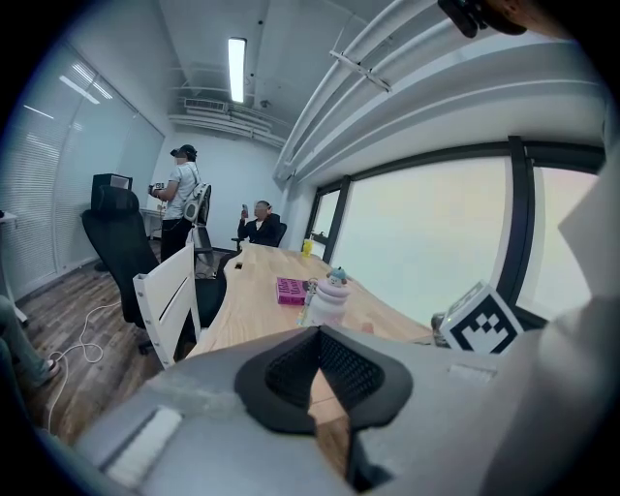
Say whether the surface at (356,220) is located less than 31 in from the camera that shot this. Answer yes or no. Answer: No.
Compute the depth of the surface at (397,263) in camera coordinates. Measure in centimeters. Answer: Roughly 103.5 cm.
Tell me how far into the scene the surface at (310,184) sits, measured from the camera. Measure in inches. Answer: Roughly 96.9 in.
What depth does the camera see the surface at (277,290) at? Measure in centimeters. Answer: Roughly 49.9 cm.
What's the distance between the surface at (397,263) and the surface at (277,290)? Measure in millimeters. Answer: Roughly 951 mm.
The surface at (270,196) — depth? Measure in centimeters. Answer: Roughly 324.7 cm.
